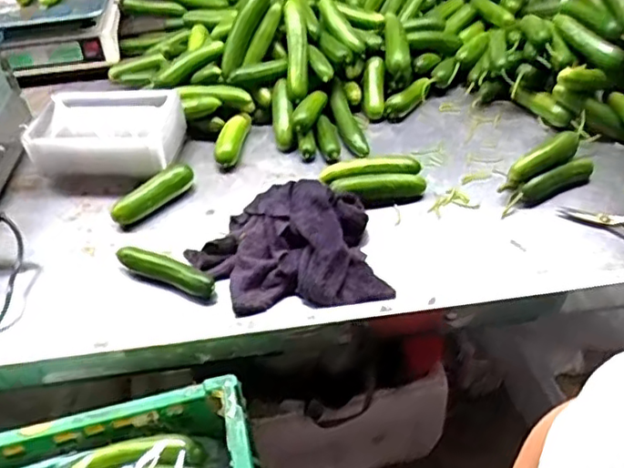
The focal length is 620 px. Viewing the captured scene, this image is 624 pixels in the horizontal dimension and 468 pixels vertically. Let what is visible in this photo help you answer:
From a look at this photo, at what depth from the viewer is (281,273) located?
0.712m

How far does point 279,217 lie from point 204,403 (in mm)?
233

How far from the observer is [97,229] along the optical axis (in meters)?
0.835

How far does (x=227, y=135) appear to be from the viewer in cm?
95.0

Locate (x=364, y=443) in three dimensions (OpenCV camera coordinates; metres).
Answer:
(0.092, 0.365, 1.079)

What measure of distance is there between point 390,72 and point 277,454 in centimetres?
68.5

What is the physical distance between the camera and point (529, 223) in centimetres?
77.8

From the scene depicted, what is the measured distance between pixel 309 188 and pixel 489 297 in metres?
0.258

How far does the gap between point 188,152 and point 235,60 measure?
0.165 meters

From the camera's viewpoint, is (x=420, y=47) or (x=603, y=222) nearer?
(x=603, y=222)

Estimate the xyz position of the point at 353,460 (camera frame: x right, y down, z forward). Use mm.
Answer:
(75, 401, 1102)

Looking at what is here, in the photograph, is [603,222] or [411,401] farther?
[411,401]

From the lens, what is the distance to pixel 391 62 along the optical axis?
1.004 metres

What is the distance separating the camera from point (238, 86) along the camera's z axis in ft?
3.189

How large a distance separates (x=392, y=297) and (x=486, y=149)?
35.1cm

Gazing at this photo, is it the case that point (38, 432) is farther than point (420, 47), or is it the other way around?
point (420, 47)

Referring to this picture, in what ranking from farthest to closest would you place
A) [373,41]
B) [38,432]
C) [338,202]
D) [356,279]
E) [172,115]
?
[373,41] > [172,115] > [338,202] > [356,279] > [38,432]

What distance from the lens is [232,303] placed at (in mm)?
706

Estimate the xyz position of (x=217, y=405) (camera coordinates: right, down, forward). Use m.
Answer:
(-0.097, 0.176, 0.642)

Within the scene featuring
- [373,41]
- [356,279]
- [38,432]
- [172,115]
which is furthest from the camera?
[373,41]

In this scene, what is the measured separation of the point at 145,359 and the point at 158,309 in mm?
85

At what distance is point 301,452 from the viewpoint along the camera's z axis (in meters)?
1.099

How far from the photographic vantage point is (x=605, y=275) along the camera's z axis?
2.292 feet
